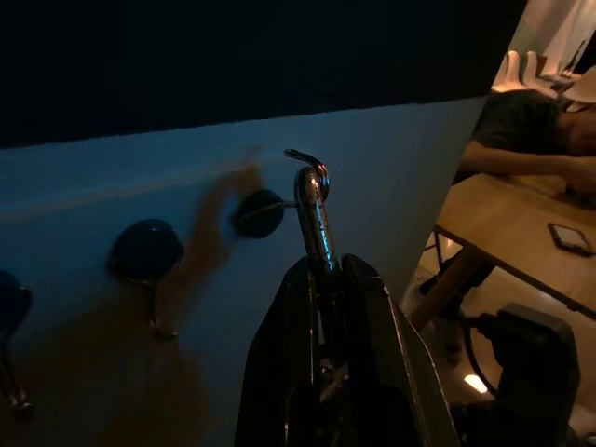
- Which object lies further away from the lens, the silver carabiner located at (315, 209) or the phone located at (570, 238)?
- the phone
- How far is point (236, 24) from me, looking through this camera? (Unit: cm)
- 9.9 centimeters
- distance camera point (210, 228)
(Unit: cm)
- 12.8 centimeters
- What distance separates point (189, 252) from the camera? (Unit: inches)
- 5.0 inches
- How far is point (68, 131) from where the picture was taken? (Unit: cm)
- 8.6 centimeters
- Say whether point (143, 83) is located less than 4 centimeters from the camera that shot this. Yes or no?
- no
